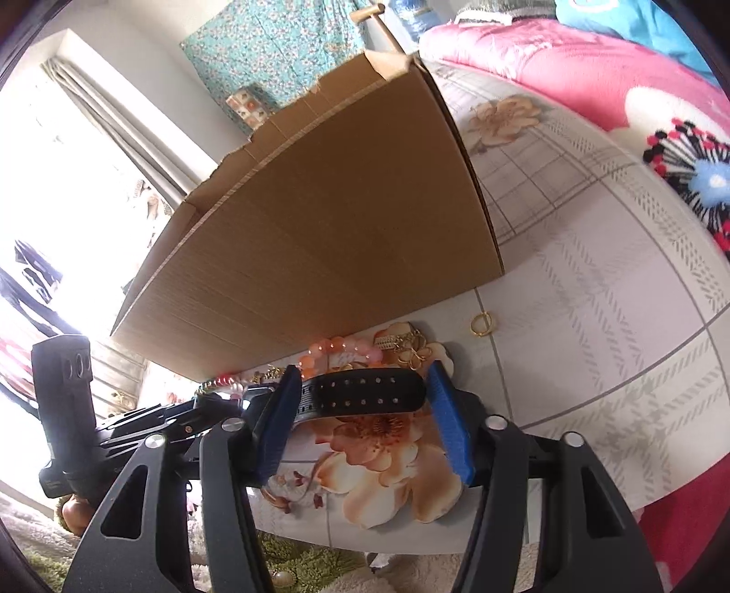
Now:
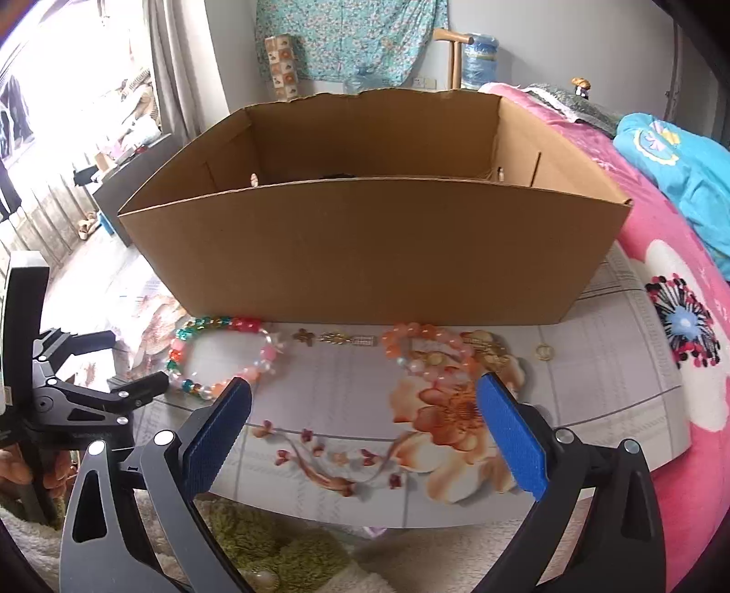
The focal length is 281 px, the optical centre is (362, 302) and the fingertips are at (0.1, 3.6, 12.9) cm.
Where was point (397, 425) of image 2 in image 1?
[318, 446]
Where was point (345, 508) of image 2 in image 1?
[286, 524]
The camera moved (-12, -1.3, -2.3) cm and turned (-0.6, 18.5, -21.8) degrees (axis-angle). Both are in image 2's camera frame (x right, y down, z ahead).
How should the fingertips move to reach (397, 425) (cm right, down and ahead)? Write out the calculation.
In image 1: (318, 446)
Lens distortion: noticeable, but triangulation still works here
Corrected for the turn = (318, 446) rotated by (0.6, -18.5, 21.8) degrees = (159, 414)
Disparity in x = 159 - 397 = -238 px
Pixels from centre = 159 - 362 = -203 px
Depth = (focal length * move right - pixels from centre * move ahead) / disparity = (281 * (-12) - (-203) * (-2.3)) / (-238) = (-3372 - 466.9) / (-238) = -3838.9 / (-238) = 16.1 cm
Right of the camera ≈ 2.2 cm
Down from the camera ≈ 7.6 cm
From the fingertips = (right, down, depth) - fingertips = (2.2, 7.6, 16.1) - (0.1, 3.6, 12.9) = (2.1, 4.0, 3.2) cm
Between the fingers? no
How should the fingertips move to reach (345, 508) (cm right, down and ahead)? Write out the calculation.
In image 1: (286, 524)
Lens distortion: too large to triangulate
Depth by eye ≈ 12.3 cm
Right of the camera ≈ -0.9 cm
Down from the camera ≈ 11.2 cm
From the fingertips = (right, down, depth) - fingertips = (-0.9, 11.2, 12.3) - (0.1, 3.6, 12.9) = (-1.0, 7.6, -0.6) cm
Between the fingers? no
